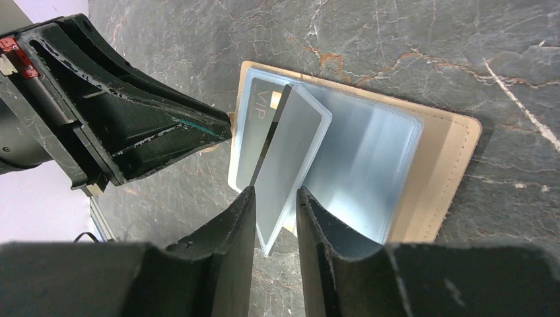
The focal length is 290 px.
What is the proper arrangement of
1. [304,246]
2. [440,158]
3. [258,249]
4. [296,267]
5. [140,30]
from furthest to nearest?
[140,30] > [258,249] > [296,267] > [440,158] > [304,246]

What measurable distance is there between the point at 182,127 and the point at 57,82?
2.84 inches

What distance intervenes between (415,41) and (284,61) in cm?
8.6

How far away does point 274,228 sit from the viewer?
0.165 metres

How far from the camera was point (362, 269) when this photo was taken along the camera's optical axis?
0.141 ft

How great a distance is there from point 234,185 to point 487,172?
173mm

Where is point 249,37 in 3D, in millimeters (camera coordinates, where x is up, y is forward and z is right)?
(92, 215, -22)

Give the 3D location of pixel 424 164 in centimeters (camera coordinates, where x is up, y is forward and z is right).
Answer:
(-0.2, 13.0, 6.7)

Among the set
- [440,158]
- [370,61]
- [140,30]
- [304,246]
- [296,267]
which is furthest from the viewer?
[140,30]

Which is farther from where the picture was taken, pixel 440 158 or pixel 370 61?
pixel 370 61

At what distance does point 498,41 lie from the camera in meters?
0.108

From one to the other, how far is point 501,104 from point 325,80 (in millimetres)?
86

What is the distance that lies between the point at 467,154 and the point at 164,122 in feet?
0.574

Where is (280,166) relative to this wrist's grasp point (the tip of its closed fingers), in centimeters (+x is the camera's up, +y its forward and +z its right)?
(1.3, 1.2, 0.3)

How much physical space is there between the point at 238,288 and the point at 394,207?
0.087 meters

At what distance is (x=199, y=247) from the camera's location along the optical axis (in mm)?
72

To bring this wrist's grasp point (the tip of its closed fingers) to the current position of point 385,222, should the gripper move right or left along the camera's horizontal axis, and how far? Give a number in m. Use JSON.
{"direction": "right", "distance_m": 0.054}

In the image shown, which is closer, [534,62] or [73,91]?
[534,62]

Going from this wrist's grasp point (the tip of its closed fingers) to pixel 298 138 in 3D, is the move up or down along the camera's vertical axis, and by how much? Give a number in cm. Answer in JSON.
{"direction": "up", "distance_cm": 2.8}

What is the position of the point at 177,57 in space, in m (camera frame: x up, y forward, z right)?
(0.108, 0.303, -0.107)

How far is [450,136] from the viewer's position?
12.3 centimetres

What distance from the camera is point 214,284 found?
5.3 centimetres

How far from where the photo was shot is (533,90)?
4.05 inches

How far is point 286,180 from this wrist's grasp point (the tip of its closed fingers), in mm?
10

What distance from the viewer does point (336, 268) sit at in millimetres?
49

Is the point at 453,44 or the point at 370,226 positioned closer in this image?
the point at 453,44

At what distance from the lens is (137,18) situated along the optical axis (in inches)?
14.83
